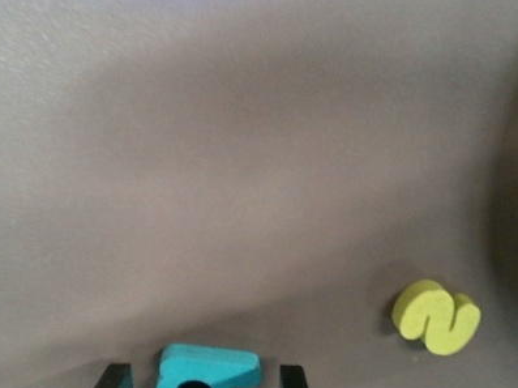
teleop here, will the yellow letter fit between the pads at 30 mm open? Return JSON.
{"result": true}
Estimate the physical length of the yellow letter from the picture. Measure in millimetres. Return JSON.
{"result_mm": 27}
Checking: how far is the yellow letter from my camera right now (millimetres)? Return JSON.
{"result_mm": 155}
